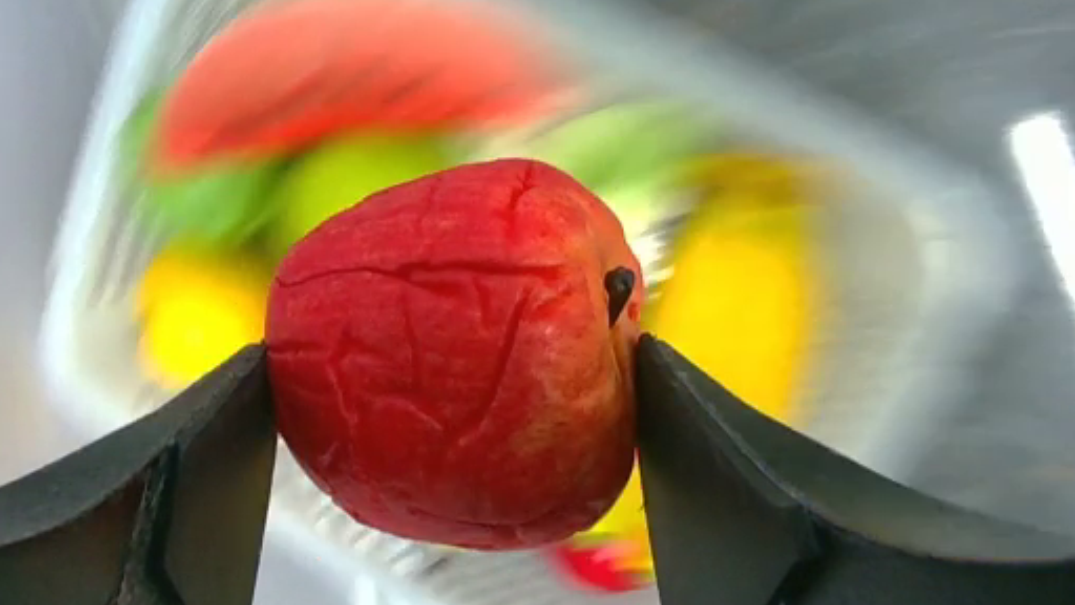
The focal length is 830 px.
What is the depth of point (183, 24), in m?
0.39
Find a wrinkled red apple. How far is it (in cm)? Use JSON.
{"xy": [452, 328], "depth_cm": 11.4}
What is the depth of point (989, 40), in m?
0.37
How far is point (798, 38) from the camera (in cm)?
39.4
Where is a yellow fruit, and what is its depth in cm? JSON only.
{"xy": [200, 301], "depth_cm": 39.8}
